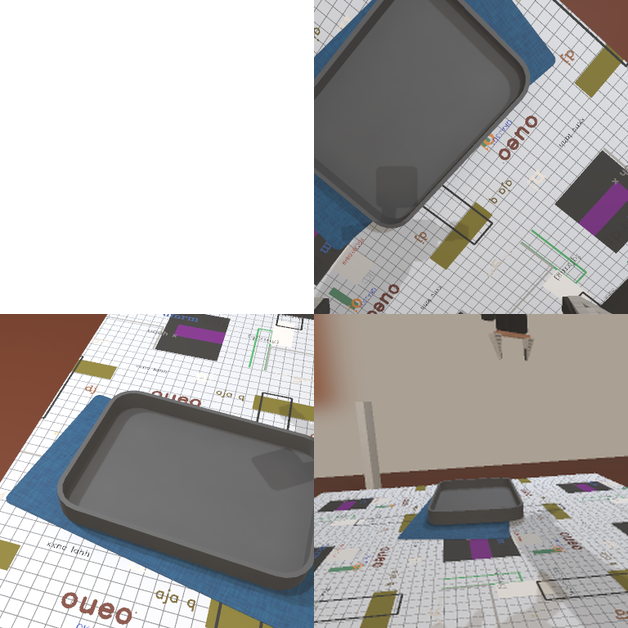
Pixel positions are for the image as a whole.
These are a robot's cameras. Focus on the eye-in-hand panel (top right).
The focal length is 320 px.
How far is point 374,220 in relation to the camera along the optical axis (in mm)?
412

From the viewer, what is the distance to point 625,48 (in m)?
1.141

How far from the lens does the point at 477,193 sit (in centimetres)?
43.6

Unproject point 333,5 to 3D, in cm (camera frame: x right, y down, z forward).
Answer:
(-16.8, -18.4, 40.3)

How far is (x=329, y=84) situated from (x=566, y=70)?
0.301m

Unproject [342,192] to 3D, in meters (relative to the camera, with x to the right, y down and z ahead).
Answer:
(-0.165, 0.046, 0.407)

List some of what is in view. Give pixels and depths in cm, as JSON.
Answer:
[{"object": "tray", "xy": [405, 98], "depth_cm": 41.4}]

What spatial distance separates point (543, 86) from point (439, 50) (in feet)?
0.456

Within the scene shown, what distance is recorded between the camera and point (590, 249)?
1.466ft

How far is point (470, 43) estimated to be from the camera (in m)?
0.404

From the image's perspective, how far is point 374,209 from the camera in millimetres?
432

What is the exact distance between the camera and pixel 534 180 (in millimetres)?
433

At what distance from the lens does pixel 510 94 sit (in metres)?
0.413
